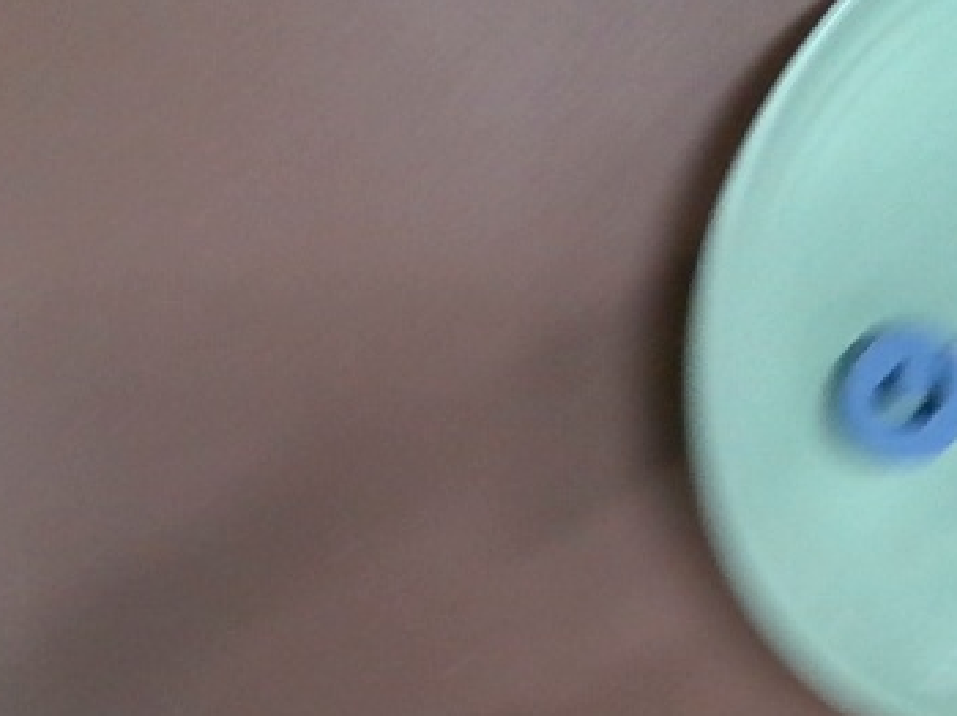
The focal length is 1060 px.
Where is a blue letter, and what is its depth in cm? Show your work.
Pixel: (900, 389)
Edge pixels: (905, 323), (905, 460)
Size in the image = 460 - 323 = 137 px
True size ≈ 3.1 cm
Distance = focal length · true size / size in the image = 1060 · 3.1 / 137 = 24.0 cm
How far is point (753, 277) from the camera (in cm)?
22.9
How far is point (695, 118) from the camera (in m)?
0.229
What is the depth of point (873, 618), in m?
0.249
